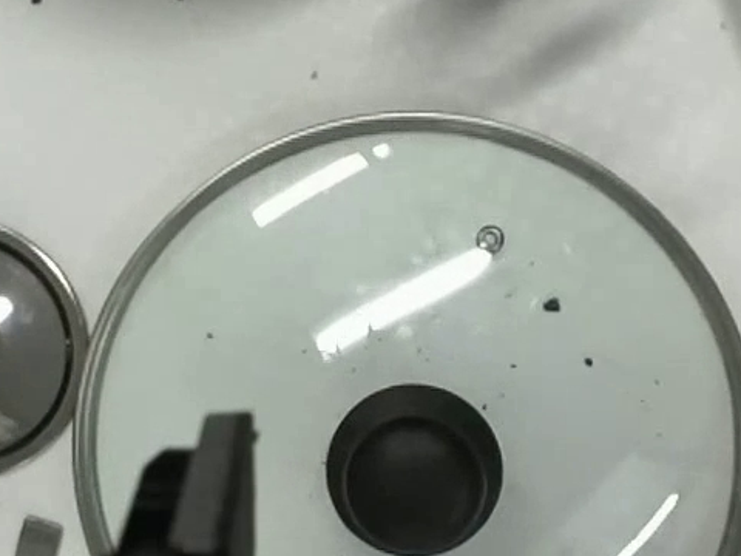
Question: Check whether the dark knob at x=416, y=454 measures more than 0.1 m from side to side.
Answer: no

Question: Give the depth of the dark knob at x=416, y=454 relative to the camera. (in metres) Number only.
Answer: 0.381

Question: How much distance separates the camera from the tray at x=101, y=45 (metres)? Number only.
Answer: 0.433

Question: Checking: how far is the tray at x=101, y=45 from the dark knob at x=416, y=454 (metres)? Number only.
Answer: 0.198

